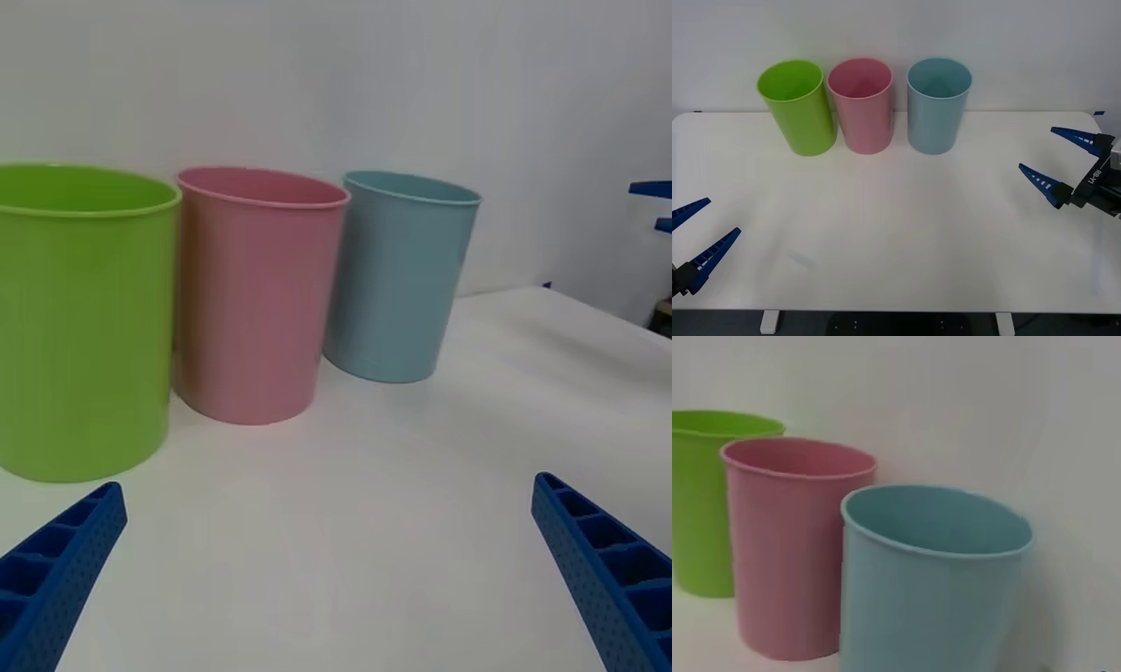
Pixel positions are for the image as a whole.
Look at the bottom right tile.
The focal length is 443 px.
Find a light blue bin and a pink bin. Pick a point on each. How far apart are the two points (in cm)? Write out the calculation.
Light blue bin: pixel (925, 640), depth ≈ 33.8 cm
Pink bin: pixel (792, 550), depth ≈ 44.7 cm
Gap across the image ≈ 15.4 cm
Depth gap = 44.7 - 33.8 = 10.9 cm
Distance = √(gap across the image² + depth gap²) = √(15.4² + 10.9²) = 18.9 cm
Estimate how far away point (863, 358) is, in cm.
53.1
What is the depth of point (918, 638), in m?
0.34
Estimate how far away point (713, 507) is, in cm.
53.9
